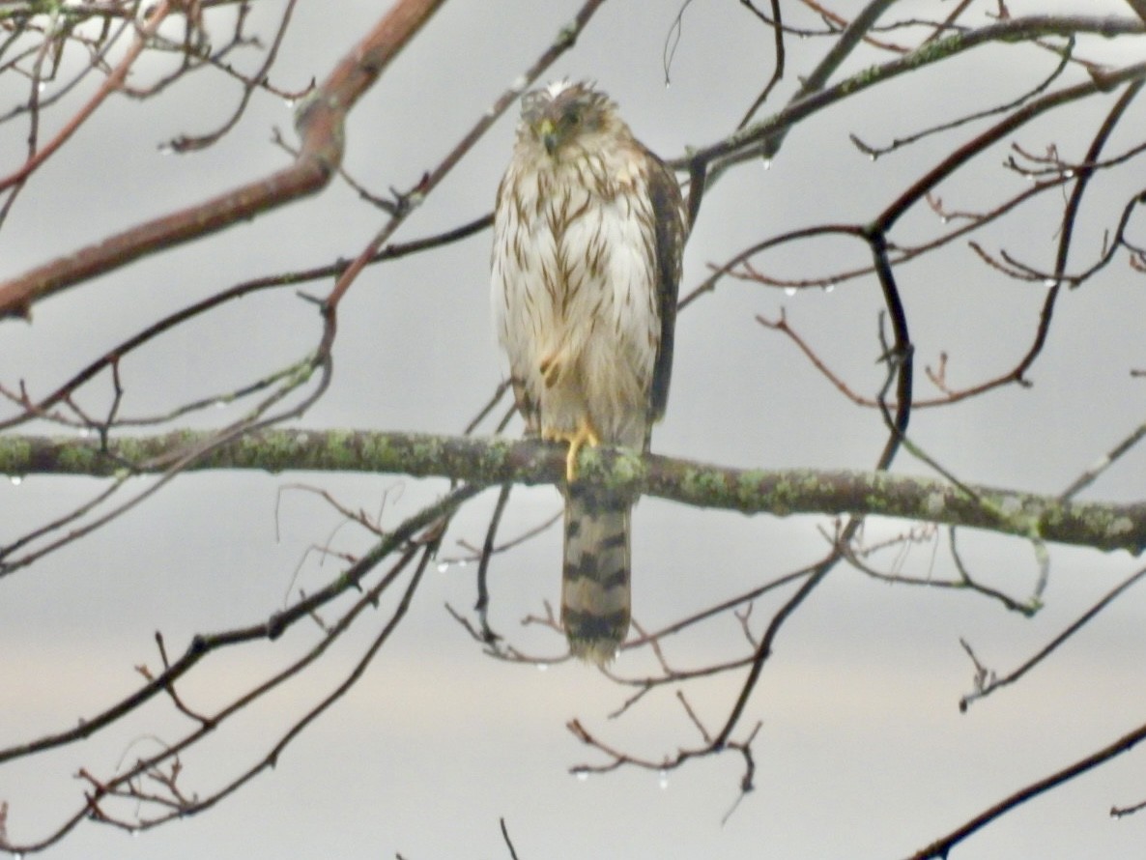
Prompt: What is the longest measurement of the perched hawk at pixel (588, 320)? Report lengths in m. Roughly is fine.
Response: A ruler laid along the perched hawk at pixel (588, 320) would read about 0.4 metres.

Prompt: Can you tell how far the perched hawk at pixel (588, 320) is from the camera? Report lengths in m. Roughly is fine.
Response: Along the camera's viewing axis, the perched hawk at pixel (588, 320) is 1.4 metres out.

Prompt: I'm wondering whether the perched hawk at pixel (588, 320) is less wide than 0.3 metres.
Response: Yep.

